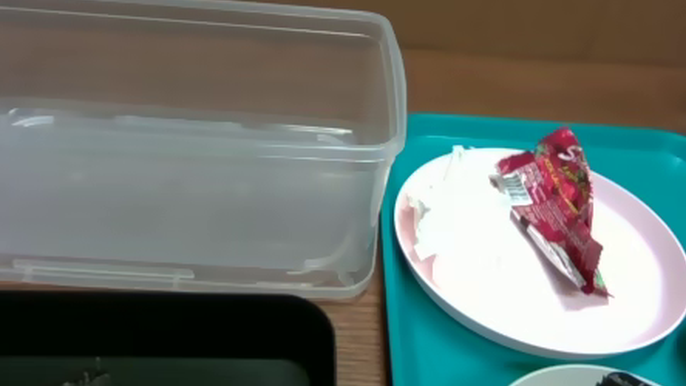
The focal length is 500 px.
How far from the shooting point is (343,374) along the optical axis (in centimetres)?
25.6

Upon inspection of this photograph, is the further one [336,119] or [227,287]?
[336,119]

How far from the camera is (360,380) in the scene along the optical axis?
0.832 feet

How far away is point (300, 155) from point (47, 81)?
287mm

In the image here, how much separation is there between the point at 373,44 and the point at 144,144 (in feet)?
0.646

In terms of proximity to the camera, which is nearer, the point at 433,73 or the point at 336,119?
the point at 336,119

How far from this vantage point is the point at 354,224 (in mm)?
273

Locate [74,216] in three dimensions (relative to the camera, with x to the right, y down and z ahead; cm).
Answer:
(-14.2, 1.3, 26.9)

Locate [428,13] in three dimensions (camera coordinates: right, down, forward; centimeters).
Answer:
(9.8, -20.5, 57.7)

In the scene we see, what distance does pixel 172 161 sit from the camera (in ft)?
0.790

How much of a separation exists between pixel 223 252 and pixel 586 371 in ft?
0.638

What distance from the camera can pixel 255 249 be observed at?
0.931ft

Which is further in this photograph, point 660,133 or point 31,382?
point 660,133

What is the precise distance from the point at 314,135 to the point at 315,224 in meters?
0.165

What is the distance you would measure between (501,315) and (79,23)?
0.358 metres

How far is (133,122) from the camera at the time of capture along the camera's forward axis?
0.408 metres

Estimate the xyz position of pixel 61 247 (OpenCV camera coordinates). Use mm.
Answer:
(-158, 31, 284)

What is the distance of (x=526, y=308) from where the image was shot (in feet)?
0.953

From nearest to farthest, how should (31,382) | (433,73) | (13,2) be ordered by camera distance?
1. (31,382)
2. (13,2)
3. (433,73)

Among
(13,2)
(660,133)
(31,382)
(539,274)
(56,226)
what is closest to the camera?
(31,382)

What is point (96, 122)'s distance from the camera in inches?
16.32

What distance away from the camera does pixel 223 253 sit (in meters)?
0.285

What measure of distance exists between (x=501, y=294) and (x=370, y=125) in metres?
0.162
